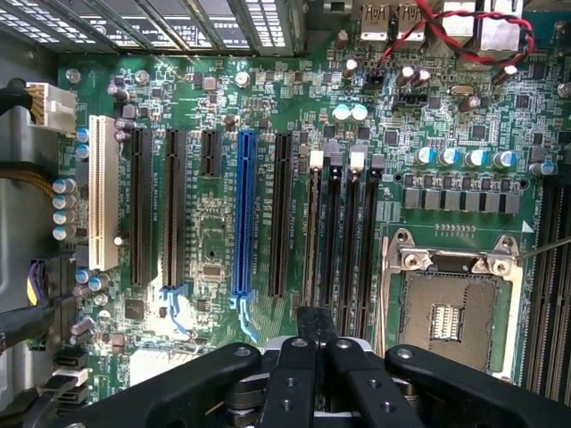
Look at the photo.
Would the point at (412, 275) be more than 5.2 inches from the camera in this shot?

Yep

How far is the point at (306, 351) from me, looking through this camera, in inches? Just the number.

4.2

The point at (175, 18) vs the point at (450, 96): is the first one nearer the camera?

Yep

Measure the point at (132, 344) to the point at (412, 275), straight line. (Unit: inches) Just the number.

6.7

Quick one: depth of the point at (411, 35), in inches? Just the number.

6.6

